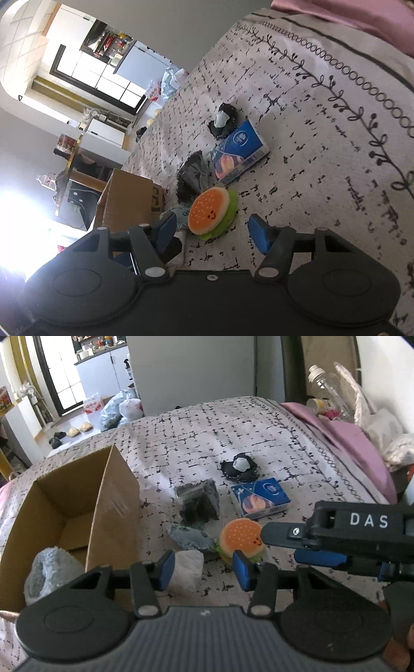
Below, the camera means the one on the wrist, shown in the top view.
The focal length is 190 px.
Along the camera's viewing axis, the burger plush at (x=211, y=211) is 19.6 cm out.
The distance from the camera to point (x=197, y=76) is 42.2 cm.
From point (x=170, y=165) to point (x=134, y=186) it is 10.8 cm.
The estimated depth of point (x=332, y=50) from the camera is 15.5 cm.
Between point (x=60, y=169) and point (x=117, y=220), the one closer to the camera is point (x=117, y=220).
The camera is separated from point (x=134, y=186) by 29.9 cm.
